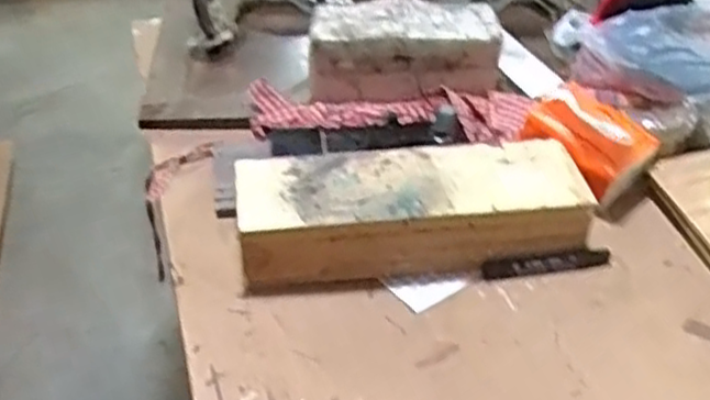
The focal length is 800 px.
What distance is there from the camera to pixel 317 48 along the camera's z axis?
0.96m

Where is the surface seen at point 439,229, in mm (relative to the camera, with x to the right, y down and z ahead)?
(80, 28, 763)

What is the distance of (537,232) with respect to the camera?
0.78 metres

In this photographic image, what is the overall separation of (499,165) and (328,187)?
0.18m

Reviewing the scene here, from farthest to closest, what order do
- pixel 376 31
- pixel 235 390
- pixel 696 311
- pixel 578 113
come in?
pixel 376 31, pixel 578 113, pixel 696 311, pixel 235 390

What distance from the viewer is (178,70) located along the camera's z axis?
3.590ft

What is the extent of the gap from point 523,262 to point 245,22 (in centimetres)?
60.8

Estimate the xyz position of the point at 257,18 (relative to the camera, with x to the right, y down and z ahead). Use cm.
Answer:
(-14.5, -27.0, 119.3)

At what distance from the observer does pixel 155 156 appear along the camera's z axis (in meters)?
0.96

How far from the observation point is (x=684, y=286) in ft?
2.54

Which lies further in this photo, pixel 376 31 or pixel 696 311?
pixel 376 31

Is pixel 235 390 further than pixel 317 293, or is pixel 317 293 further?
pixel 317 293

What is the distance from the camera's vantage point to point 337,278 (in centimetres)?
78.8

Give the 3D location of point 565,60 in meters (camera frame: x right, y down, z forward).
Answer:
(0.284, -0.187, 1.081)

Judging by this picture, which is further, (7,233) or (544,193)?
(7,233)

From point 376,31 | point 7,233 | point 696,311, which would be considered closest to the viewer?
point 696,311

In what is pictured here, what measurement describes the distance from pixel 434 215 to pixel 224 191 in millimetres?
247

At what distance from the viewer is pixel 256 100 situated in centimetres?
101.6

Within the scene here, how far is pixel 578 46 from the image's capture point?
98.1 cm

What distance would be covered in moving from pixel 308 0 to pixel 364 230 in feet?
1.84

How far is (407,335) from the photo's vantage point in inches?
29.12

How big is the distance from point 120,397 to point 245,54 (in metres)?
1.01

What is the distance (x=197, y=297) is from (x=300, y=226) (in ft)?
0.41
